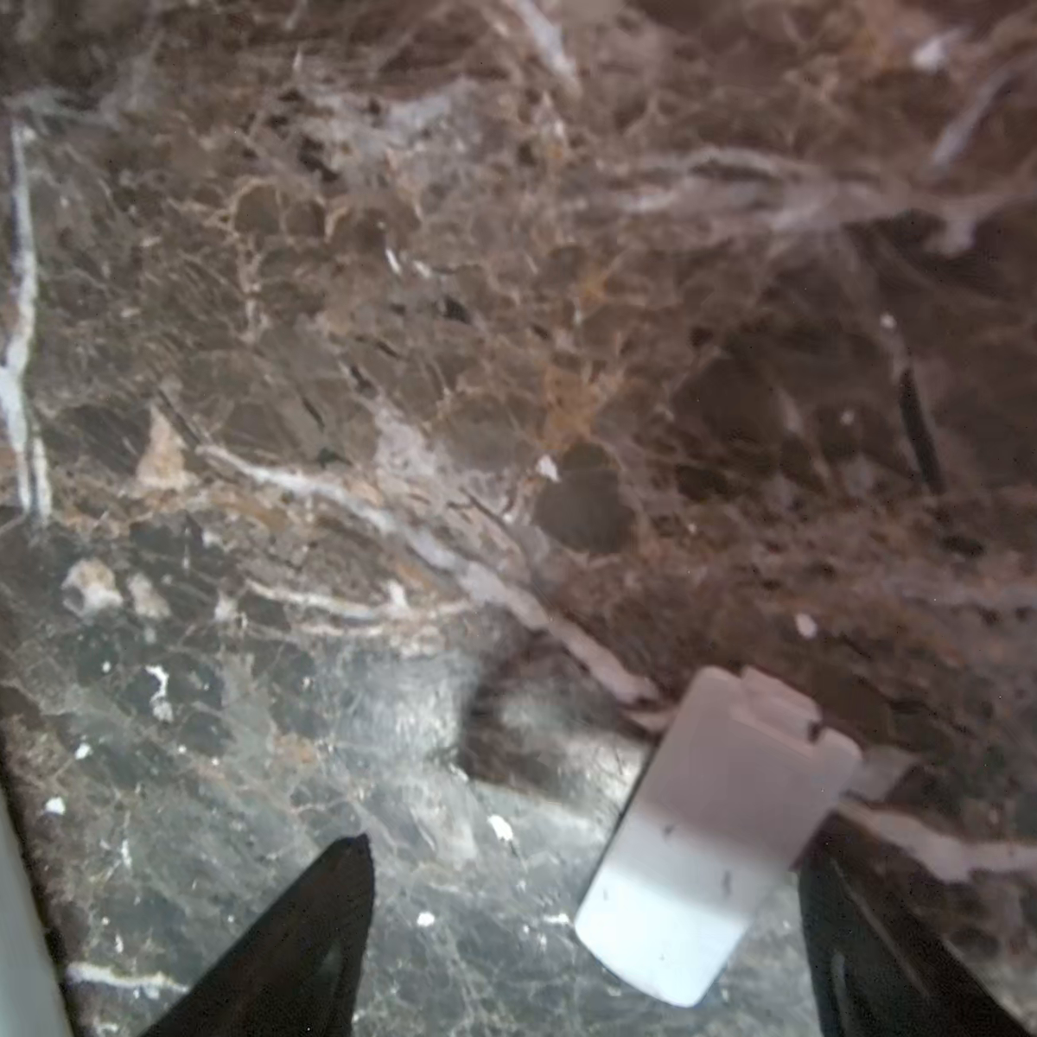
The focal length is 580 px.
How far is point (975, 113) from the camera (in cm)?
7.2
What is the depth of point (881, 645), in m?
0.087
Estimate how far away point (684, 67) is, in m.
0.079
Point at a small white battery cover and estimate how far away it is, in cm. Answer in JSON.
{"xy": [741, 786], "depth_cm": 9.2}
